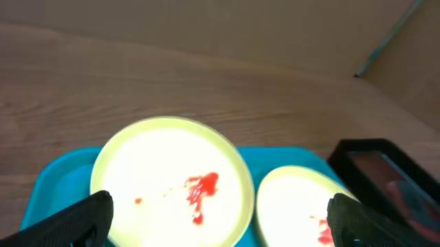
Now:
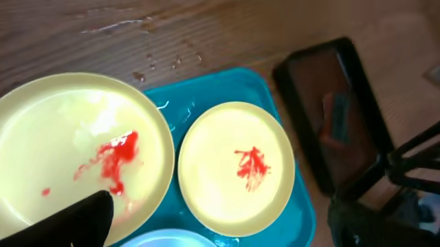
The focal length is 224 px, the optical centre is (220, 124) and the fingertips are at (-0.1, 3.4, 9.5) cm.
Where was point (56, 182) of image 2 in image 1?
[148, 196]
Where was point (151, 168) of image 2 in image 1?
[229, 208]
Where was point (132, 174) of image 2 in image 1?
[211, 208]
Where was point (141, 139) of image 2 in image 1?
[221, 180]
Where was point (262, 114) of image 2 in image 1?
[328, 185]
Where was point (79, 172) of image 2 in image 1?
[168, 192]
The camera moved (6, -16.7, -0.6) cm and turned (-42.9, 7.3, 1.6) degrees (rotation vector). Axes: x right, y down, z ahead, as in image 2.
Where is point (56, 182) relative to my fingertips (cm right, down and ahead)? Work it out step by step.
Match in image 1: (148, 196)
Lens distortion: small
Corrected for the turn = (148, 196) rotated by (42.9, -7.3, -1.6) degrees = (109, 21)
Disparity in y = 21 - 182 = -161 px
Pixels from centre = 21 - 124 = -103 px
Depth = (focal length * move down - pixels from centre * move ahead) / disparity = (224 * (-16.7) - (-103) * (-0.6)) / (-161) = (-3740.8 - 61.8) / (-161) = -3802.6 / (-161) = 23.6 cm
Right of the camera: about -17.5 cm
Down from the camera: about 6.2 cm
Offset = (right, down, depth) - fingertips = (-17.5, 6.2, 23.6) - (-0.1, 3.4, 9.5) = (-17.4, 2.8, 14.1) cm
Would the fingertips close on that exact spot? no
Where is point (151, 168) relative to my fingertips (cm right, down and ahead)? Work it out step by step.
Match in image 1: (229, 208)
Lens distortion: small
Corrected for the turn = (229, 208) rotated by (42.9, -7.3, -1.6) degrees = (199, 32)
Disparity in y = 32 - 168 = -136 px
Pixels from centre = 32 - 124 = -92 px
Depth = (focal length * move down - pixels from centre * move ahead) / disparity = (224 * (-16.7) - (-92) * (-0.6)) / (-136) = (-3740.8 - 55.2) / (-136) = -3796 / (-136) = 27.9 cm
Right of the camera = (x - centre x) * depth / focal length = (151 - 220) * 27.9 / 224 = -8.6 cm
Down from the camera = (y - centre y) * depth / focal length = (168 - 124) * 27.9 / 224 = 5.5 cm
Offset = (right, down, depth) - fingertips = (-8.6, 5.5, 27.9) - (-0.1, 3.4, 9.5) = (-8.5, 2.1, 18.4) cm
Would the fingertips close on that exact spot? no
